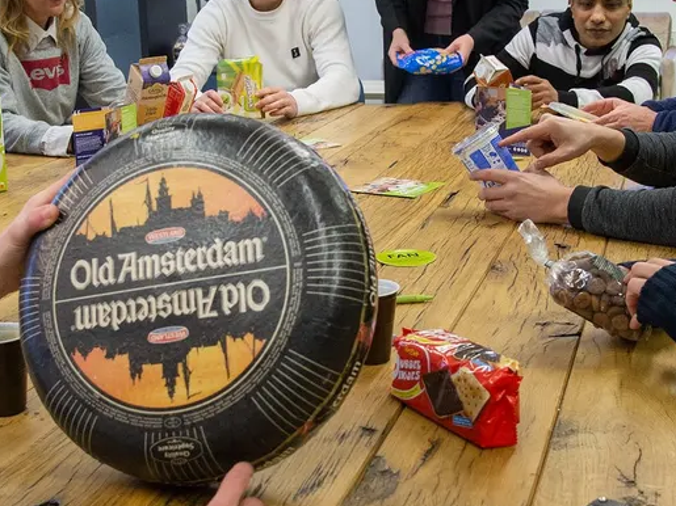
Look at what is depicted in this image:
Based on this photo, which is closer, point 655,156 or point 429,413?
point 429,413

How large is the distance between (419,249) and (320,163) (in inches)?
40.5

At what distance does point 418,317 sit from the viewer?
1.80 meters

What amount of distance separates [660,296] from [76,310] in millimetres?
688

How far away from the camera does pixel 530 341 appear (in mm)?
1701

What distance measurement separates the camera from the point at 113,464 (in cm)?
121

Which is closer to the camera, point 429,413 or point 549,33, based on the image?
point 429,413

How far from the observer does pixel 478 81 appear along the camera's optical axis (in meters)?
3.55

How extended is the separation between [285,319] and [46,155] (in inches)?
95.4

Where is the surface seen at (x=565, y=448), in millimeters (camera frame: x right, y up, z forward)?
(242, -209, 1327)

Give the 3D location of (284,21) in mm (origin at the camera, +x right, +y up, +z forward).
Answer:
(-189, 818, 4455)

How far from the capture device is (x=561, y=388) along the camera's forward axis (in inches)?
59.7

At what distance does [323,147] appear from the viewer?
11.1 ft

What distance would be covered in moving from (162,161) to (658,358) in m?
0.75

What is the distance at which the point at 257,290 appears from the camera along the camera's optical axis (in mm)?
1131

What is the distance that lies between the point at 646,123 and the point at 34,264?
2.61 meters

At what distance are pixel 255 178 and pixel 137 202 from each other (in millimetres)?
116

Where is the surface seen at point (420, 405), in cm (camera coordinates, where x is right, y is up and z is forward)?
(9, -17, 142)

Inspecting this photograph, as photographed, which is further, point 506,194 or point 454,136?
point 454,136

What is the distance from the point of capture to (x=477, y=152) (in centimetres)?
243

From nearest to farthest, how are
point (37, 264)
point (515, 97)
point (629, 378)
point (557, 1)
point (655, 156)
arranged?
point (37, 264) → point (629, 378) → point (655, 156) → point (515, 97) → point (557, 1)

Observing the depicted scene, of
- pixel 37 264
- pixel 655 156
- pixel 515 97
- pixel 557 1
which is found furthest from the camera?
pixel 557 1

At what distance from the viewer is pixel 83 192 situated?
1.24 metres
